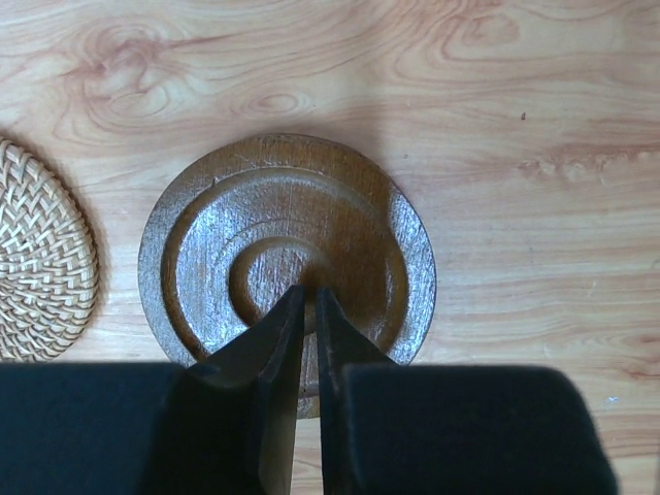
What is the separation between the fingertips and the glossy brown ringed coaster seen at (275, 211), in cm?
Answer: Close to 3.4 centimeters.
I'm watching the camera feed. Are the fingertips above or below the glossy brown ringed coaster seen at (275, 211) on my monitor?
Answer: In the camera image, the fingertips are below the glossy brown ringed coaster seen at (275, 211).
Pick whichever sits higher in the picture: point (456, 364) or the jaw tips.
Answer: The jaw tips are higher in the picture.
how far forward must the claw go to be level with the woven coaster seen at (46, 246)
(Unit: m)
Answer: Still 0.017 meters.
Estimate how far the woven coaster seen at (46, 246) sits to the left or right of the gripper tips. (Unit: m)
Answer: Something like 0.101 meters left.
